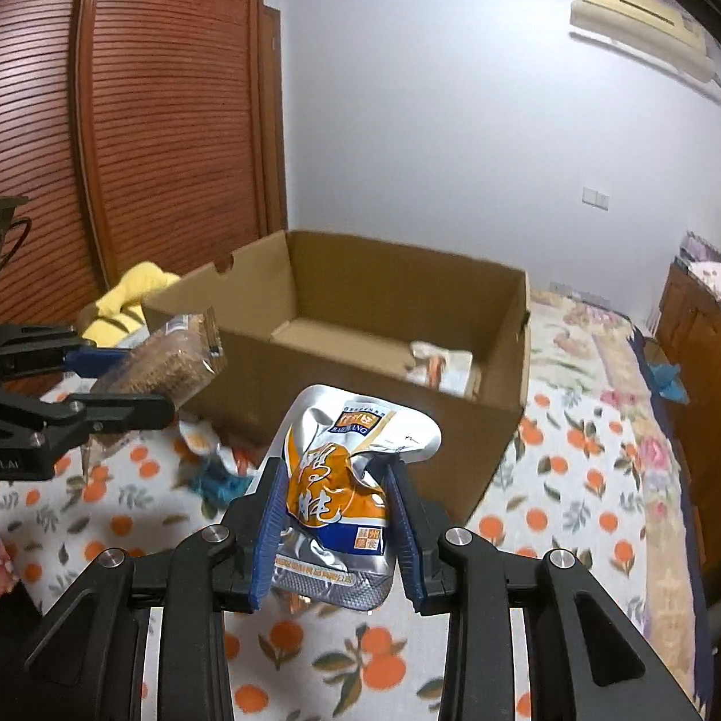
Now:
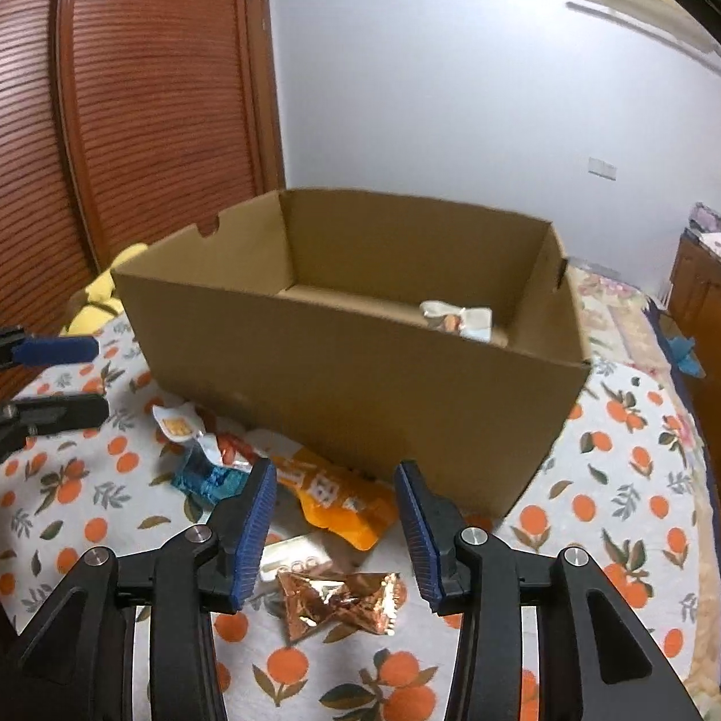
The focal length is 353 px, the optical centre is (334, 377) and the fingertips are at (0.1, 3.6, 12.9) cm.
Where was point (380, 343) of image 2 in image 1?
[369, 390]
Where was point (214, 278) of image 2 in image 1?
[227, 311]
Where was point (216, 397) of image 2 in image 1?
[229, 417]
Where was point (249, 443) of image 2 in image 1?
[258, 456]
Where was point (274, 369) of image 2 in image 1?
[284, 400]
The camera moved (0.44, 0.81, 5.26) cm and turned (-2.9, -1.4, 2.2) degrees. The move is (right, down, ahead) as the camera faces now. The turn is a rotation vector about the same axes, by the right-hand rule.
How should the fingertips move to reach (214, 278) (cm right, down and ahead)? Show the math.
In image 1: (227, 311)
Lens distortion: too large to triangulate
Depth by eye: about 32.2 cm
Right of the camera: about -11.7 cm
Down from the camera: about -9.6 cm
Offset = (right, down, depth) - fingertips = (-11.7, -9.6, 32.2) - (0.1, 3.6, 12.9) = (-11.8, -13.2, 19.3) cm
Between the fingers? no
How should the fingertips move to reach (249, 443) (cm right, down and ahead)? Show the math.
In image 1: (258, 456)
Lens distortion: small
Without the rotation = (258, 456) rotated by (2.9, 1.4, -2.2) degrees = (270, 440)
Parallax in x = 270 - 249 = 21 px
Pixels from centre = 270 - 334 = -64 px
Depth = (focal length * move right - pixels from centre * move ahead) / parallax = (353 * 0.44 - (-64) * 5.26) / 21 = (155.32 - (-336.64)) / 21 = 491.96 / 21 = 23.4 cm
Right of the camera: about -5.8 cm
Down from the camera: about 4.5 cm
Offset = (right, down, depth) - fingertips = (-5.8, 4.5, 23.4) - (0.1, 3.6, 12.9) = (-5.9, 0.9, 10.5) cm
Between the fingers? no
